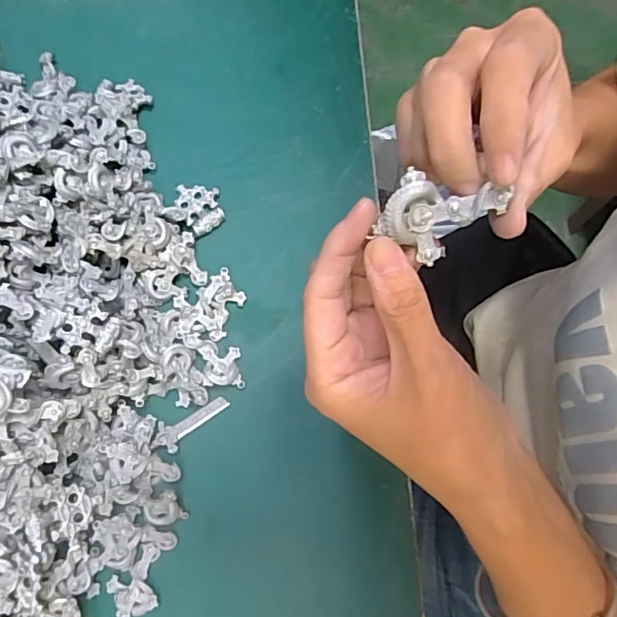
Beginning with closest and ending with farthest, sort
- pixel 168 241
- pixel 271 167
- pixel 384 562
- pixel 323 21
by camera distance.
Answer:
pixel 384 562, pixel 168 241, pixel 271 167, pixel 323 21

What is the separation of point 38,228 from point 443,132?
0.888 feet

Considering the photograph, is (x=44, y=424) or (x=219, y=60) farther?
(x=219, y=60)

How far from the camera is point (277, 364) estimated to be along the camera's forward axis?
366 millimetres

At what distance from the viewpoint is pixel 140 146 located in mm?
410

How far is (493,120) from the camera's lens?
179 millimetres

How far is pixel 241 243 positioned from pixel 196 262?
0.037m

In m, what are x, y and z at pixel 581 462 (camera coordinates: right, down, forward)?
(0.138, 0.079, 0.268)

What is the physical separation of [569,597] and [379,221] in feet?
0.598

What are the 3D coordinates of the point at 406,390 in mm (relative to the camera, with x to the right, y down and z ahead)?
(35, 31, 191)

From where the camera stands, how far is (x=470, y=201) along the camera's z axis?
193 millimetres

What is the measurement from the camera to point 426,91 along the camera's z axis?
190 mm

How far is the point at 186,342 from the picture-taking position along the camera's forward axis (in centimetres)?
35.7

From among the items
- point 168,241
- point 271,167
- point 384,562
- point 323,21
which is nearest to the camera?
point 384,562

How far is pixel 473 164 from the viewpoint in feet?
0.619

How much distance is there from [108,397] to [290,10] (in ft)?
1.144

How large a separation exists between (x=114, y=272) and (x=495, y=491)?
293 millimetres

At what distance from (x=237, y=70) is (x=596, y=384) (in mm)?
350

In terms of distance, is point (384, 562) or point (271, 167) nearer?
point (384, 562)

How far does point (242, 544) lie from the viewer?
33.3cm

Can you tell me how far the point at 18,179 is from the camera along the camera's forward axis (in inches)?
13.75

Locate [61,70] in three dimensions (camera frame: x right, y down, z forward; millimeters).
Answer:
(-201, -189, 430)

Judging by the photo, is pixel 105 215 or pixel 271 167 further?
pixel 271 167
